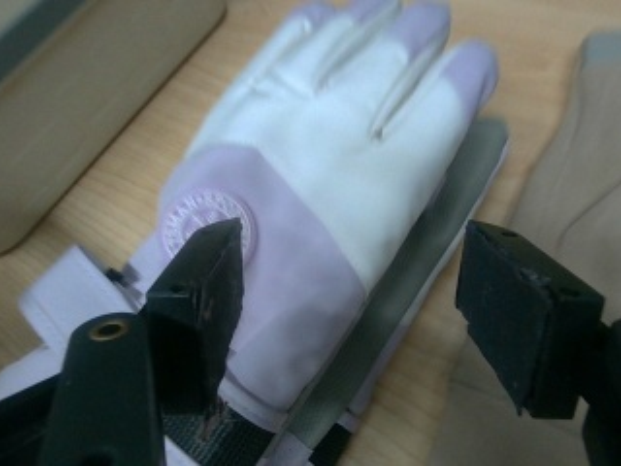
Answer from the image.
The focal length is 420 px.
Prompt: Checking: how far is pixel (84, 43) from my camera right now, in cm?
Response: From the lens, pixel (84, 43) is about 23.3 cm away.

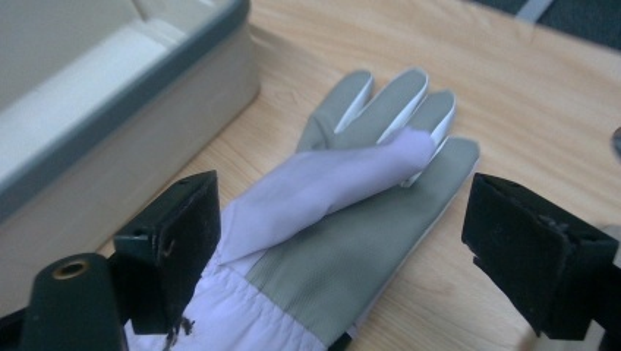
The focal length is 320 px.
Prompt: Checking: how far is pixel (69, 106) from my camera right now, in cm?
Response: From the lens, pixel (69, 106) is about 27.5 cm away.

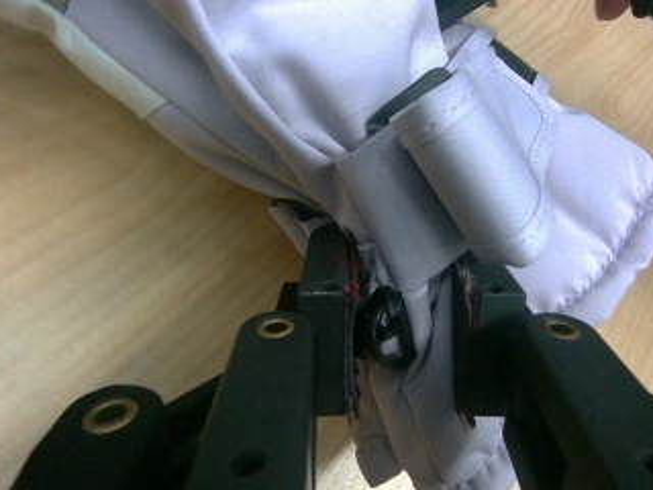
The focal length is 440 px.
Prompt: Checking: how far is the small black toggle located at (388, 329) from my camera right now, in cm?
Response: From the lens, the small black toggle located at (388, 329) is about 8.9 cm away.

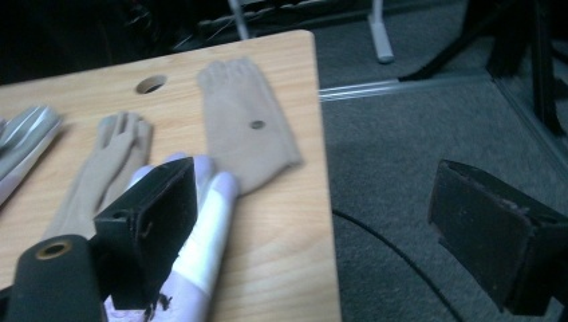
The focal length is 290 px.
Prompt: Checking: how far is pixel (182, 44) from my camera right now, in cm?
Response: From the lens, pixel (182, 44) is about 195.6 cm away.

